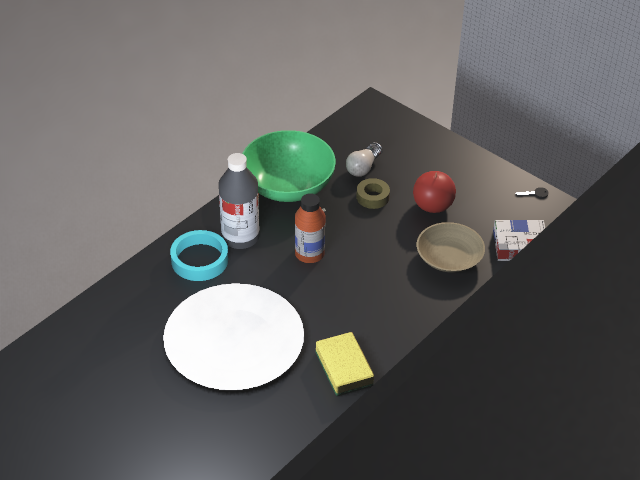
the bottle at pixel (310, 230) observed depth	2.03 m
est. distance point (254, 384) to the sponge at pixel (344, 364)	0.14 m
the sponge at pixel (344, 364) distance to camera	1.90 m
the bowl at pixel (290, 164) camera distance	2.25 m
the bulb at pixel (363, 160) observed depth	2.21 m
distance camera to point (9, 126)	3.70 m
